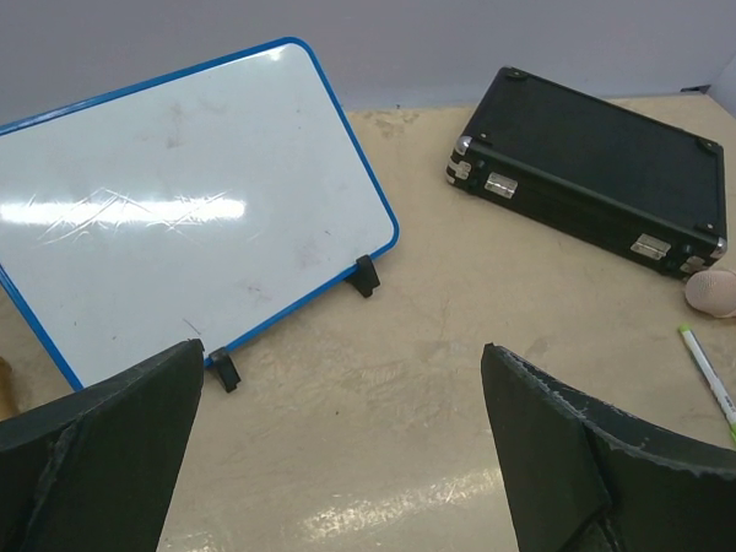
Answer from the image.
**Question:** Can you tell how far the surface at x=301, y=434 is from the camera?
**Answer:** Approximately 36.7 centimeters.

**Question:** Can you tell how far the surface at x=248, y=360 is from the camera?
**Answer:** Approximately 39.7 centimeters.

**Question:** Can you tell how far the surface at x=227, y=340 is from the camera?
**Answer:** Approximately 37.4 centimeters.

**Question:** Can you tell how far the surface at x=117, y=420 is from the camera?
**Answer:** Approximately 9.4 centimeters.

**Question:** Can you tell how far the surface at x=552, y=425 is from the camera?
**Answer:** Approximately 9.5 centimeters.

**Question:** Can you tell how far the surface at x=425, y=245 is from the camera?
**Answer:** Approximately 50.1 centimeters.

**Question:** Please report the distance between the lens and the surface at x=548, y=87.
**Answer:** Depth: 61.2 centimeters.

